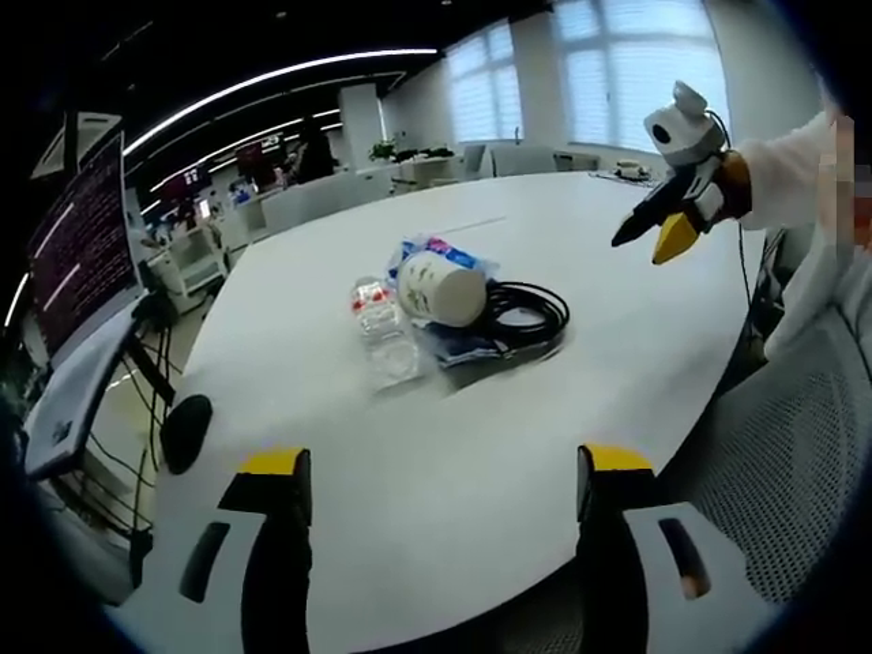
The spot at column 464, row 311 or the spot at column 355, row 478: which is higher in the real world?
spot at column 464, row 311
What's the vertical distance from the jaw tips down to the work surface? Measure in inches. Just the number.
3.4
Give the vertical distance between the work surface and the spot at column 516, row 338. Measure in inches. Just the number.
1.0
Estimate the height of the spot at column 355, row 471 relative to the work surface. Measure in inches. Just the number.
0.0
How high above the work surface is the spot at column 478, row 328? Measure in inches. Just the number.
1.2
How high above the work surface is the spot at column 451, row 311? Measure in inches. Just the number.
2.4
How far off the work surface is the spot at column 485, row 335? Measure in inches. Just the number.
1.1
